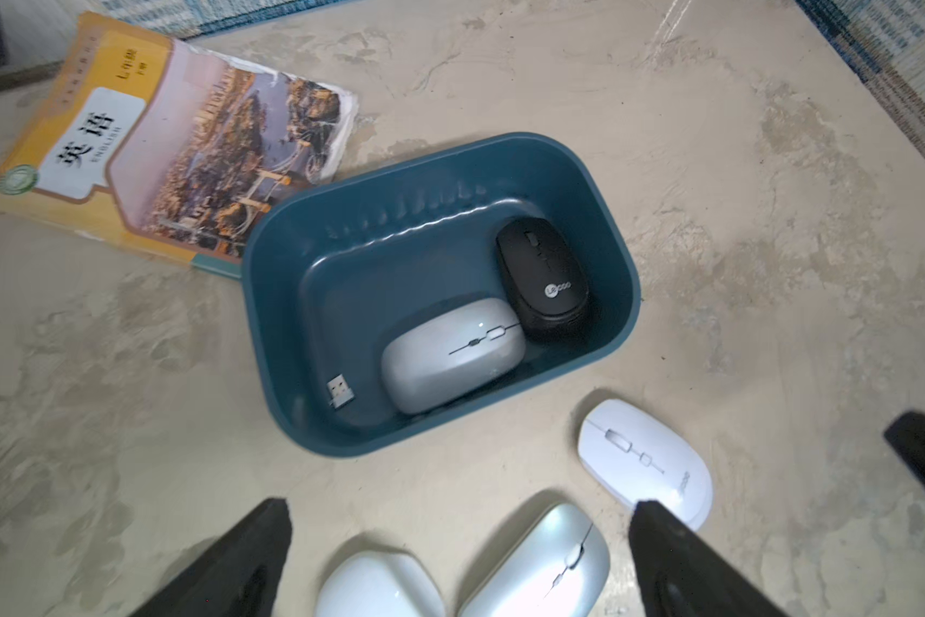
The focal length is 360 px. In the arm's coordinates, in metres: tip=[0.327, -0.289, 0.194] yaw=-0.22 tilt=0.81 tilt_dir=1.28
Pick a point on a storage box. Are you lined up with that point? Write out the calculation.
Storage box: pixel (609, 219)
Where the gripper would land if lowered vertically: (446, 472)
Offset right in the picture ~ 0.110 m
Offset up in the picture ~ 0.156 m
Picture right, in the arm's axes = (cos(yaw), sin(yaw)) = (cos(-0.22), sin(-0.22)) = (0.976, -0.218)
Picture up, in the arm's axes = (-sin(yaw), cos(yaw)) = (0.218, 0.976)
Move = offset right * picture right + offset up * picture up = 0.110 * (0.976, -0.218) + 0.156 * (0.218, 0.976) = (0.141, 0.128) m
Target = tip + move = (0.327, -0.289) + (0.141, 0.128) = (0.468, -0.161) m
Distance to move = sqrt(0.141**2 + 0.128**2) = 0.190 m
Lined up (within 0.02 m)? 0.190 >= 0.02, so no
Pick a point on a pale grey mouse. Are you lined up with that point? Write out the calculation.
Pale grey mouse: pixel (450, 355)
Where the gripper would land if lowered vertically: (446, 472)
Offset right in the picture ~ 0.001 m
Offset up in the picture ~ 0.073 m
Picture right, in the arm's axes = (cos(yaw), sin(yaw)) = (cos(-0.22), sin(-0.22)) = (0.976, -0.218)
Picture up, in the arm's axes = (-sin(yaw), cos(yaw)) = (0.218, 0.976)
Move = offset right * picture right + offset up * picture up = 0.001 * (0.976, -0.218) + 0.073 * (0.218, 0.976) = (0.017, 0.071) m
Target = tip + move = (0.327, -0.289) + (0.017, 0.071) = (0.344, -0.218) m
Distance to move = sqrt(0.017**2 + 0.071**2) = 0.073 m
Lined up (within 0.02 m)? 0.073 >= 0.02, so no
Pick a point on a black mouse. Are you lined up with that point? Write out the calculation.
Black mouse: pixel (540, 276)
Where the gripper would land if lowered vertically: (446, 472)
Offset right in the picture ~ 0.068 m
Offset up in the picture ~ 0.129 m
Picture right, in the arm's axes = (cos(yaw), sin(yaw)) = (cos(-0.22), sin(-0.22)) = (0.976, -0.218)
Picture up, in the arm's axes = (-sin(yaw), cos(yaw)) = (0.218, 0.976)
Move = offset right * picture right + offset up * picture up = 0.068 * (0.976, -0.218) + 0.129 * (0.218, 0.976) = (0.094, 0.111) m
Target = tip + move = (0.327, -0.289) + (0.094, 0.111) = (0.421, -0.178) m
Distance to move = sqrt(0.094**2 + 0.111**2) = 0.145 m
Lined up (within 0.02 m)? 0.145 >= 0.02, so no
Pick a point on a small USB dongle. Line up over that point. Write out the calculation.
Small USB dongle: pixel (341, 391)
Where the gripper would land if lowered vertically: (446, 472)
Offset right in the picture ~ -0.076 m
Offset up in the picture ~ 0.052 m
Picture right, in the arm's axes = (cos(yaw), sin(yaw)) = (cos(-0.22), sin(-0.22)) = (0.976, -0.218)
Picture up, in the arm's axes = (-sin(yaw), cos(yaw)) = (0.218, 0.976)
Move = offset right * picture right + offset up * picture up = -0.076 * (0.976, -0.218) + 0.052 * (0.218, 0.976) = (-0.063, 0.067) m
Target = tip + move = (0.327, -0.289) + (-0.063, 0.067) = (0.264, -0.222) m
Distance to move = sqrt((-0.063)**2 + 0.067**2) = 0.092 m
Lined up before the move (within 0.02 m)? 0.092 >= 0.02, so no
